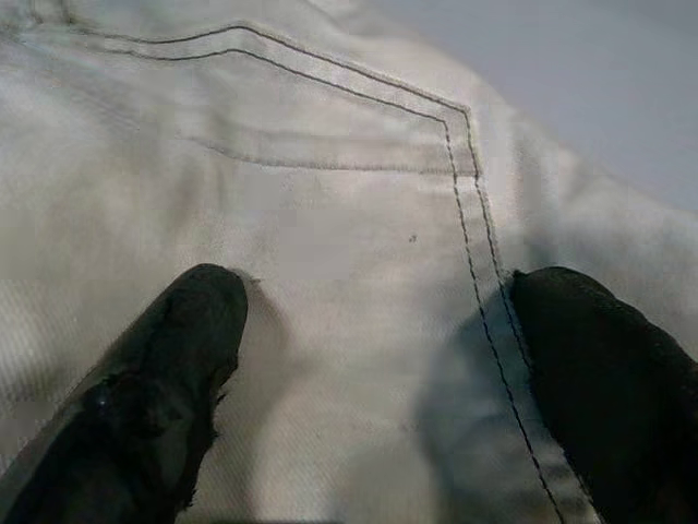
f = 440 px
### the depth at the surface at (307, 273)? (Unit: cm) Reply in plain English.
In this image, the depth of the surface at (307, 273) is roughly 11cm.

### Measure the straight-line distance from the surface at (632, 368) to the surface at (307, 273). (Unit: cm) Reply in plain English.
Going straight from the surface at (632, 368) to the surface at (307, 273) covers 7cm.

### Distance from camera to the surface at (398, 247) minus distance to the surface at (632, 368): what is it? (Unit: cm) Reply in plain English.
From the camera, the surface at (398, 247) is more distant than the surface at (632, 368) by 4cm.

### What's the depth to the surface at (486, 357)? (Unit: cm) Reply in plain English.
The surface at (486, 357) appears at a camera distance of 10cm.

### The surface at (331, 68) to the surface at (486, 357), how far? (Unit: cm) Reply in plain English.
The real-world distance between the surface at (331, 68) and the surface at (486, 357) is approximately 9cm.

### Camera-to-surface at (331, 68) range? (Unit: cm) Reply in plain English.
The camera's distance to the surface at (331, 68) comes out to 12cm.

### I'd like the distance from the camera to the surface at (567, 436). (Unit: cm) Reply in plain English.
Relative to the camera, the surface at (567, 436) sits at a depth of 8cm.

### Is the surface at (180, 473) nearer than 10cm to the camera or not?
Yep

